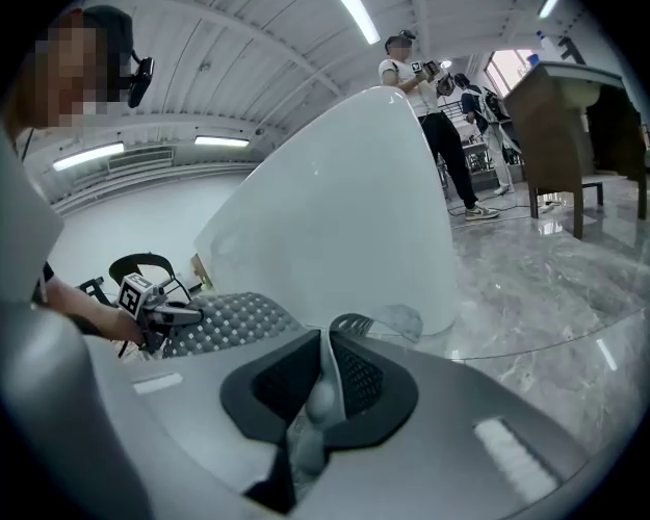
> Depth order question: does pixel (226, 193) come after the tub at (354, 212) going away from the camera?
Yes.
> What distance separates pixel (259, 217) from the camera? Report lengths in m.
About 0.48 metres.
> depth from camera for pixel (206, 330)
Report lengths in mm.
Pixel (206, 330) sits about 267 millimetres away.
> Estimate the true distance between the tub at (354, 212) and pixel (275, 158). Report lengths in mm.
Estimated: 258 millimetres.
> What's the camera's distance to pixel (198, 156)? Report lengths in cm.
I'd say 260 centimetres.
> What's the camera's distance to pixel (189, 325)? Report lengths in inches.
Looks like 10 inches.
